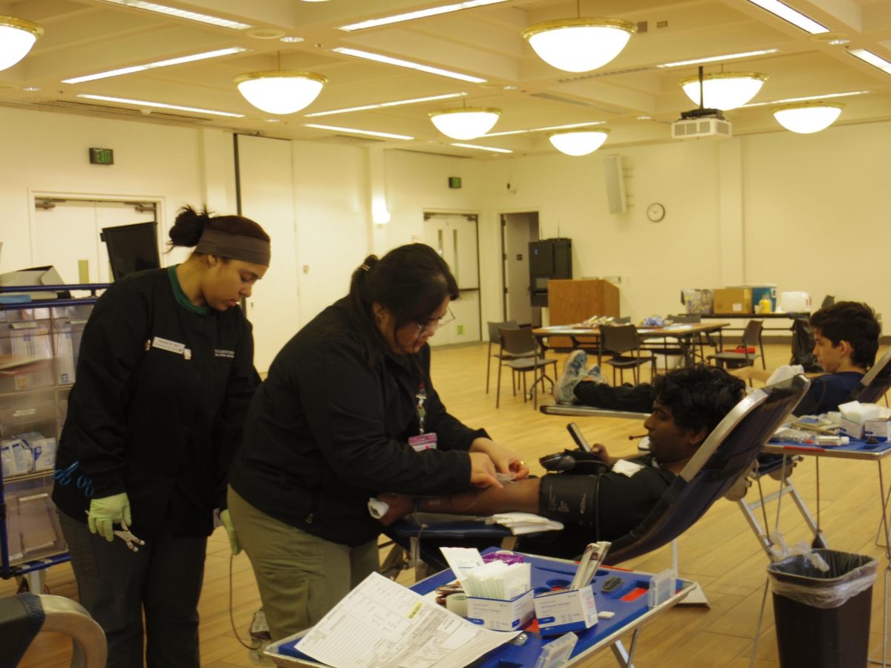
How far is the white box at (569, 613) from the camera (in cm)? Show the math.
Edge pixels: (535, 616), (596, 606)
Actual size ~ 11.5 cm
Apparent size = sqrt((596 - 535)**2 + (616 - 606)**2) = 62 px
Focal length ~ 950 px
Depth = focal length * actual size / apparent size = 950 * 11.5 / 62 = 176.2 cm
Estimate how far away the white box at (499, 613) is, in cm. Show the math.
Edge pixels: (465, 617), (534, 609)
Actual size ~ 12.8 cm
Apparent size = sqrt((534 - 465)**2 + (617 - 609)**2) = 69 px
Depth = focal length * actual size / apparent size = 950 * 12.8 / 69 = 176.2 cm
